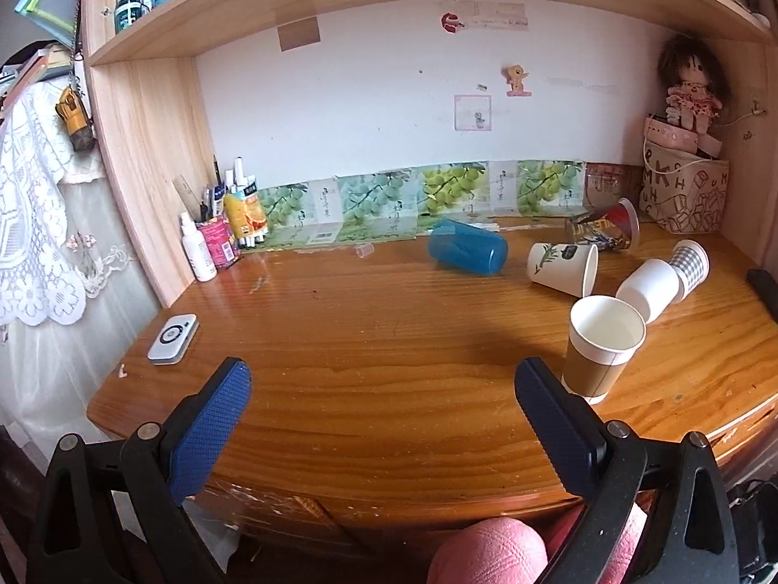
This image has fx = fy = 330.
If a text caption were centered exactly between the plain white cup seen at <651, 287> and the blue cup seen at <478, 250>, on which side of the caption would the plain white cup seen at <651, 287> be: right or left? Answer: Right.
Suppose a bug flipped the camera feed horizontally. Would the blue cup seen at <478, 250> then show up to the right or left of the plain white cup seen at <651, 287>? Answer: Right.
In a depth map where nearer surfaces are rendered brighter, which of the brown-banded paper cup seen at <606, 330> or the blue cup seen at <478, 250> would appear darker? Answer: The blue cup.
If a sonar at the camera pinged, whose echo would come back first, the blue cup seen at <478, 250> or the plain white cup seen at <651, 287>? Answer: The plain white cup.
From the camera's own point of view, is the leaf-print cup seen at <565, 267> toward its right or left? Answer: Right.
